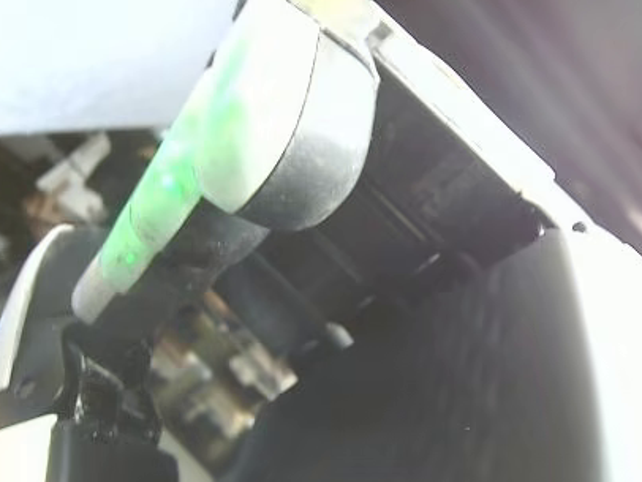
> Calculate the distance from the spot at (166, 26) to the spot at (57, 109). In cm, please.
Best guess: 11.3 cm.
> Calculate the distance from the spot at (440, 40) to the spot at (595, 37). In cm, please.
Best guess: 25.2 cm.
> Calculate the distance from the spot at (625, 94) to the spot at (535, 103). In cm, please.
Best guess: 13.8 cm.
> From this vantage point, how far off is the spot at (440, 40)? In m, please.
0.896 m, roughly.
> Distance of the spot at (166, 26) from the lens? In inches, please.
17.8 in, roughly.
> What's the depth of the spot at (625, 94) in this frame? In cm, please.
It's 77.2 cm away.
